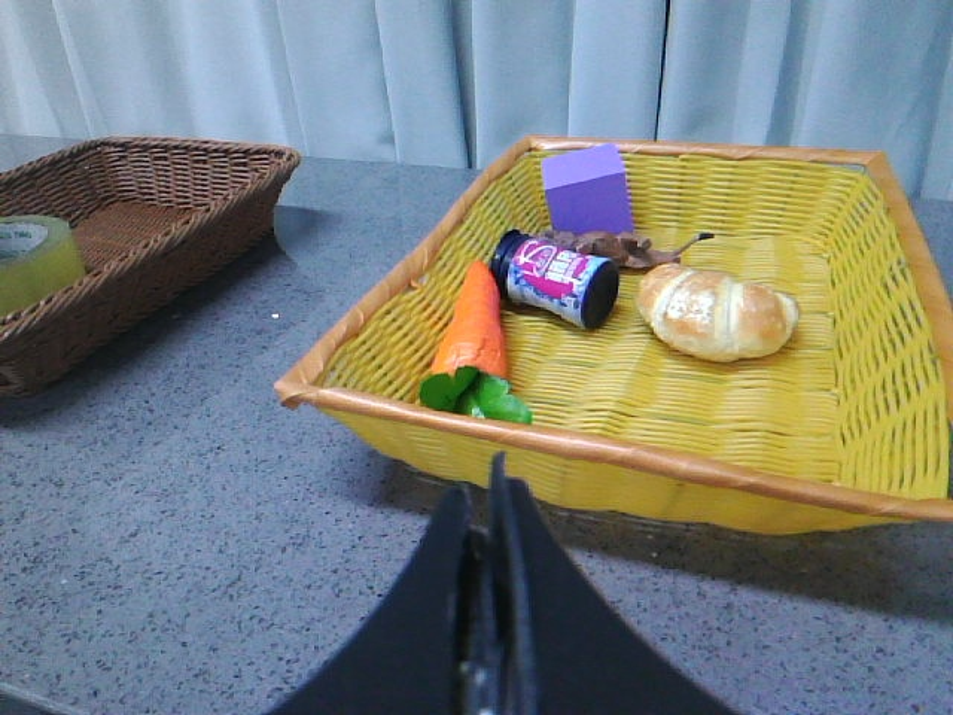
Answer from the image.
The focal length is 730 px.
Prompt: Now determine: the purple block or the yellow basket, which is farther from the camera?
A. the purple block
B. the yellow basket
Response: A

Prompt: Teleop here, how wide is the purple block so I can set the jaws?
A. 0.7 centimetres
B. 1.4 centimetres
C. 6.0 centimetres
D. 2.9 centimetres
Response: C

Prompt: What's your best estimate of how long the small jar is?
A. 8.8 centimetres
B. 14.4 centimetres
Response: A

Prompt: Looking at the picture, what's the actual width of the croissant?
A. 11.7 centimetres
B. 1.2 centimetres
C. 2.5 centimetres
D. 5.4 centimetres
Response: D

Prompt: I want to know how far the croissant is from the camera.
A. 106.6 centimetres
B. 67.2 centimetres
C. 169.2 centimetres
D. 42.3 centimetres
Response: D

Prompt: Before I do anything, I need to know how wide the small jar is.
A. 17.7 centimetres
B. 8.6 centimetres
C. 4.2 centimetres
Response: C

Prompt: Measure longest side of the croissant.
A. 16.4 centimetres
B. 9.2 centimetres
Response: B

